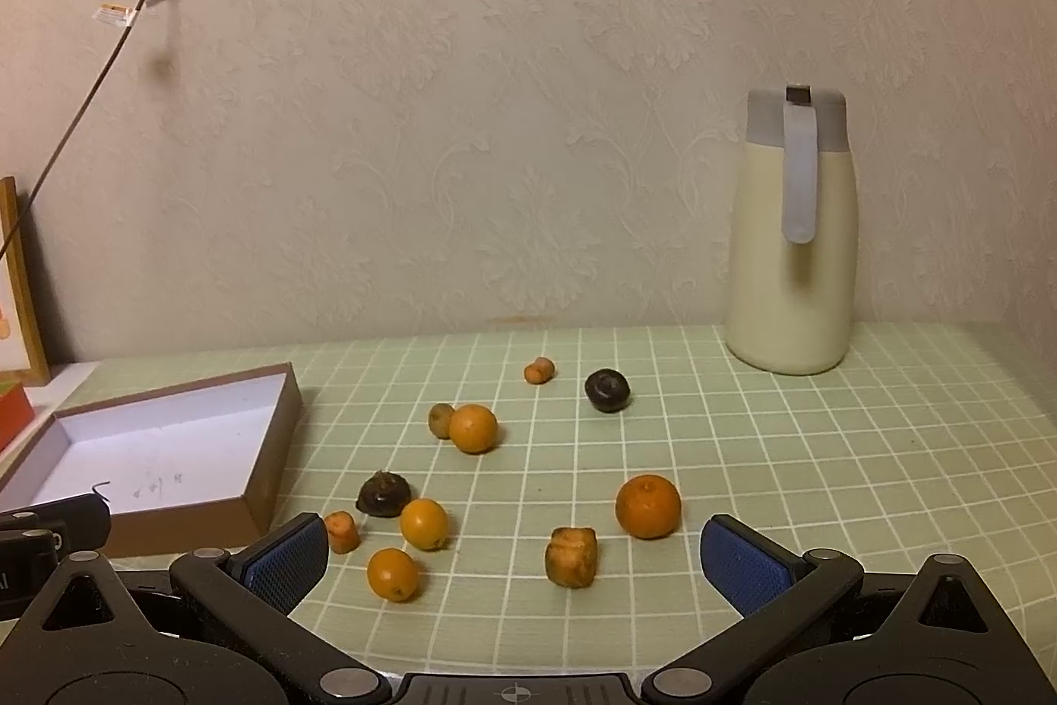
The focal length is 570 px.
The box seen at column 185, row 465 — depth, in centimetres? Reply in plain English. Seen from the camera, the box seen at column 185, row 465 lies at a depth of 47.2 centimetres.
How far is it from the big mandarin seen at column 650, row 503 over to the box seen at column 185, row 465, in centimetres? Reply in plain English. The segment joining the big mandarin seen at column 650, row 503 and the box seen at column 185, row 465 has a length of 41.9 centimetres.
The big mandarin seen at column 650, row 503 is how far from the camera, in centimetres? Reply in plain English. From the viewpoint of this photo, the big mandarin seen at column 650, row 503 is 34.5 centimetres away.
